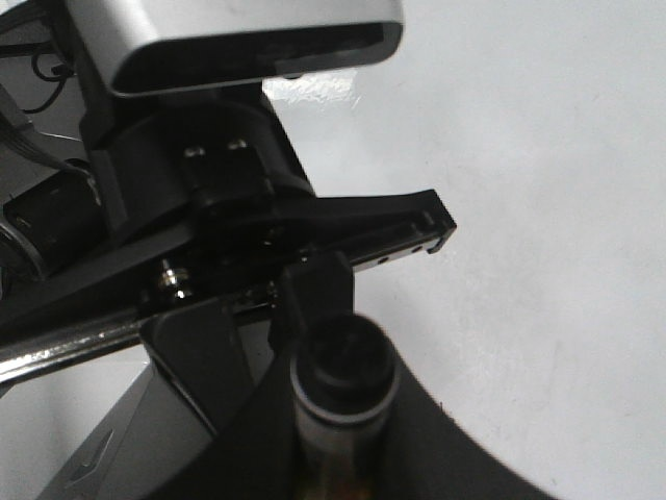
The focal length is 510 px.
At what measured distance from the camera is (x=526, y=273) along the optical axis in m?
0.305

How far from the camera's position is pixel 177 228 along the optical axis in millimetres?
132

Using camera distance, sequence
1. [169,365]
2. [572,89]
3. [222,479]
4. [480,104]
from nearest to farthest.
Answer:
[222,479]
[169,365]
[572,89]
[480,104]

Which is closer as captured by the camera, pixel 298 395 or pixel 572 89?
pixel 298 395

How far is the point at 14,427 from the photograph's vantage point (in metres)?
0.423

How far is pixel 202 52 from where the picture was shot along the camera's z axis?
0.342ft

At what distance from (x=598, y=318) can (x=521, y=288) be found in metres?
0.045

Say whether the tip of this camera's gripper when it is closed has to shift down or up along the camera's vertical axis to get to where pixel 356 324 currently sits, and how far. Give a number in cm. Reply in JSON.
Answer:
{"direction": "up", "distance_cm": 1.9}

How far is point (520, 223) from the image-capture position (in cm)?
32.2

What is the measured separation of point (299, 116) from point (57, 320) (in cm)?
43.1

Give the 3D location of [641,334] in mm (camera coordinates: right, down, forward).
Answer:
(150, 47, 253)

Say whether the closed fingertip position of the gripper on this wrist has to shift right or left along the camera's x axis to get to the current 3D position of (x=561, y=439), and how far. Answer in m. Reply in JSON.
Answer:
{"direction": "right", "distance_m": 0.111}

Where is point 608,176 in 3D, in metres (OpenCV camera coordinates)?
(0.158, -0.036, 0.300)

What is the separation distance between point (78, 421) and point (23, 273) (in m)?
0.122

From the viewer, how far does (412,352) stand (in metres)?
0.328

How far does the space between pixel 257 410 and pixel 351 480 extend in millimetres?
18

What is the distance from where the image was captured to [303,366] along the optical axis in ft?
0.236

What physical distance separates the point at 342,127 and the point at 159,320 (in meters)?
0.377

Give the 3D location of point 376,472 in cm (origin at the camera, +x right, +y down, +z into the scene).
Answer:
(0.6, 3.8, 8.4)

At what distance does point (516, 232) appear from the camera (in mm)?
320

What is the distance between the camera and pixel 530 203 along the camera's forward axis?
323 mm

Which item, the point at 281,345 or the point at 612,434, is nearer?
the point at 281,345

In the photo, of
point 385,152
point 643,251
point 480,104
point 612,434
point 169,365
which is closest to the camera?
point 169,365

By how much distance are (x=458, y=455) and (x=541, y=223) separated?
268 millimetres

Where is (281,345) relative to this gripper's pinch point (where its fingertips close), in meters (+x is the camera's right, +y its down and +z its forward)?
(-0.016, -0.003, 0.020)

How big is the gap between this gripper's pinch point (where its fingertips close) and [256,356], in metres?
0.029

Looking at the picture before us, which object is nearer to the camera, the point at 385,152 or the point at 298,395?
the point at 298,395
